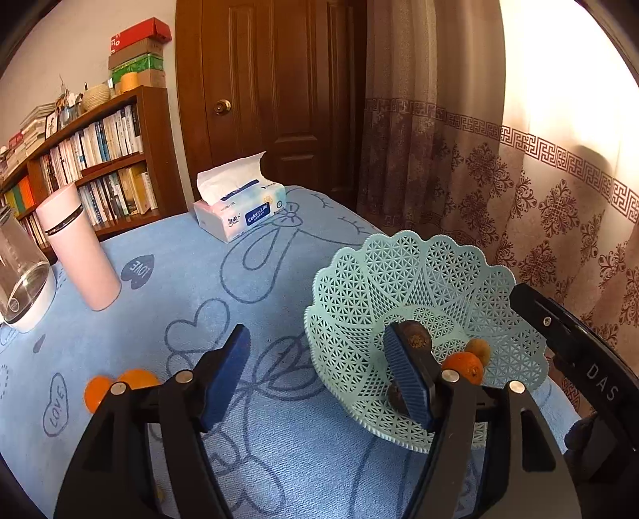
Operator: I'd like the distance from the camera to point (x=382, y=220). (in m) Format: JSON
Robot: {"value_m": 0.863}
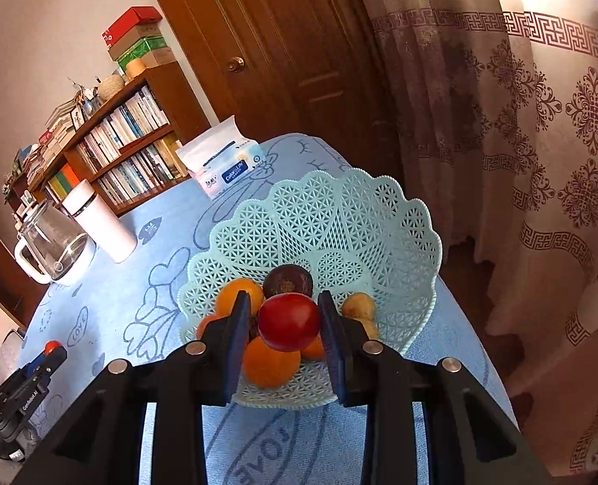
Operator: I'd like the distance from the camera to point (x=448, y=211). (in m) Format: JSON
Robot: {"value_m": 0.769}
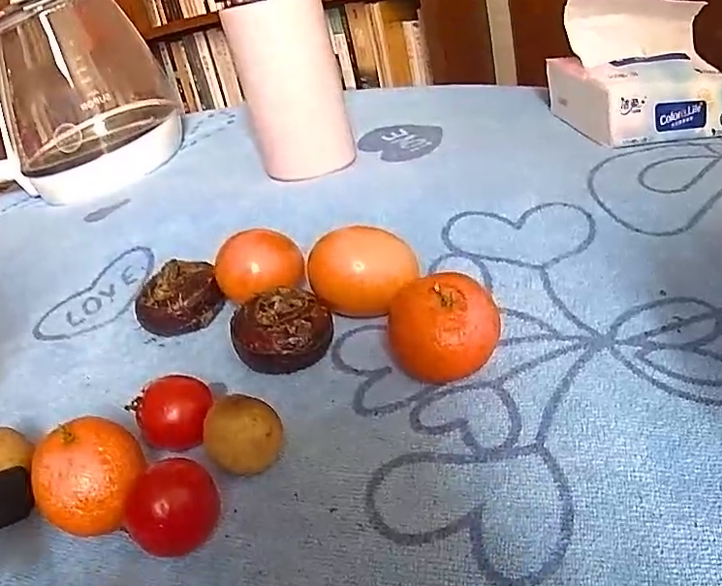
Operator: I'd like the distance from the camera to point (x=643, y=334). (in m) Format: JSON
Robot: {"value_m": 0.213}
